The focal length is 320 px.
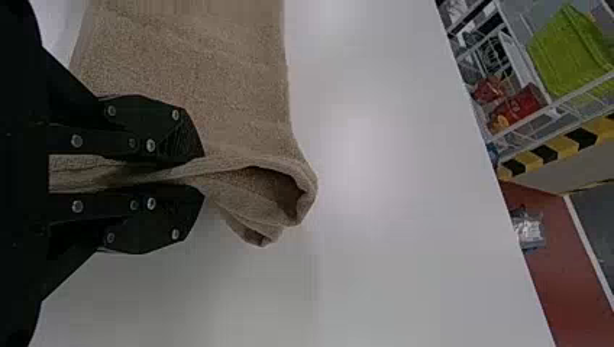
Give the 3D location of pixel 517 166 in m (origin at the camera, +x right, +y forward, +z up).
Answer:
(1.325, 2.008, 0.033)

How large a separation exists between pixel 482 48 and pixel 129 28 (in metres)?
2.342

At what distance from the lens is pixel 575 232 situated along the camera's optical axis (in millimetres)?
2390

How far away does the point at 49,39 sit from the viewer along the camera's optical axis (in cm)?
22.7

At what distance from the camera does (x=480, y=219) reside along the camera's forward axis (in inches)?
15.52

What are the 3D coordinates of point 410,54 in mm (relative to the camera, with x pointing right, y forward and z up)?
(154, 489, 185)

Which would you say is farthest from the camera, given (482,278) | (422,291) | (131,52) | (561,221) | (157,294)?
(561,221)

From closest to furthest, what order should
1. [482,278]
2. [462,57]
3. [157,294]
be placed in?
[157,294] → [482,278] → [462,57]

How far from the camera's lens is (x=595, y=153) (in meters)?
1.857

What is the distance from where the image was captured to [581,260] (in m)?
2.261

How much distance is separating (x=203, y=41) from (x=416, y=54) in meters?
0.350

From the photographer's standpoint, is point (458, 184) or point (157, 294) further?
point (458, 184)

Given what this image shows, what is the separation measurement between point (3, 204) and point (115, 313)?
0.113 metres

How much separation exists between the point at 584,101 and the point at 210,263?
5.124ft

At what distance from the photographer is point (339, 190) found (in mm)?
303

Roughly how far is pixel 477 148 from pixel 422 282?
0.256 metres

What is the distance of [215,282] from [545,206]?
2774mm

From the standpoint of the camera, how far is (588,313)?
2047 millimetres

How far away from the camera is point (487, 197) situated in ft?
1.386

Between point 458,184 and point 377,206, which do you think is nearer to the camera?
point 377,206

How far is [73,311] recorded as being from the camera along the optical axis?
0.173m

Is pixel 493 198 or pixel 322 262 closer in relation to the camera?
pixel 322 262

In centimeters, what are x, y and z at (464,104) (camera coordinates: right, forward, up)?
(24.5, 50.3, 10.9)
